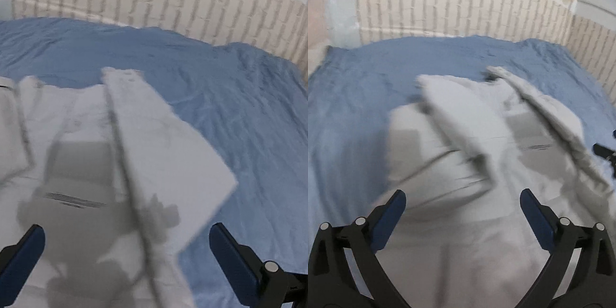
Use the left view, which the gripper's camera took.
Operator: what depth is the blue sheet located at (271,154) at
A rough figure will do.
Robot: ~0.44 m
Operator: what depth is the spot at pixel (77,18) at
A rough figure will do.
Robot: ~0.85 m
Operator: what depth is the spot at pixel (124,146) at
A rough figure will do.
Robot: ~0.25 m
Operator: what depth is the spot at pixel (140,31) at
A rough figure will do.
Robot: ~0.81 m
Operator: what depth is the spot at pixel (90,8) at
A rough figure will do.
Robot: ~0.82 m
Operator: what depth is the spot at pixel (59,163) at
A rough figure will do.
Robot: ~0.25 m
